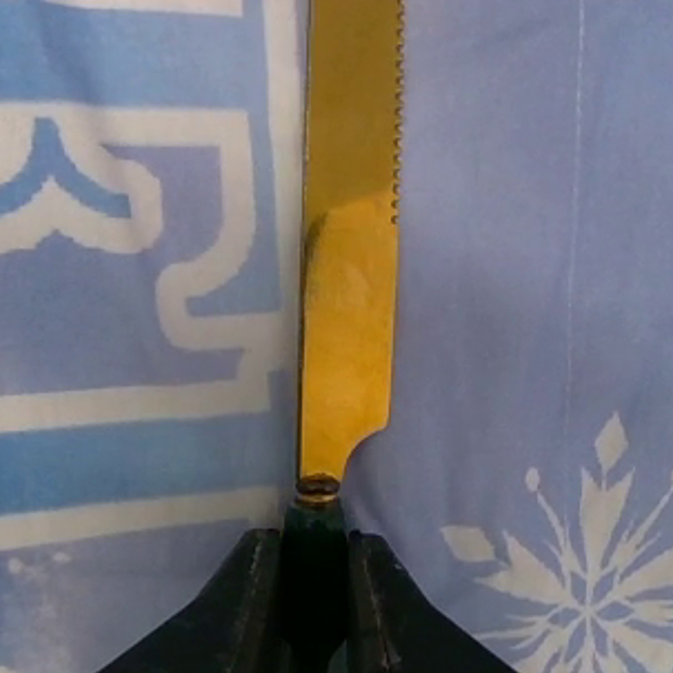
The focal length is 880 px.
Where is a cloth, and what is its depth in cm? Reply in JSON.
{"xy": [609, 232], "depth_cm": 15.2}
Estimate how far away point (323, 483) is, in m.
0.139
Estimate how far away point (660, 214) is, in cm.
15.4
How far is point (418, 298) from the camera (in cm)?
14.3
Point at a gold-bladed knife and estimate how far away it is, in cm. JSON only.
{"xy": [349, 232], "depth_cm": 13.2}
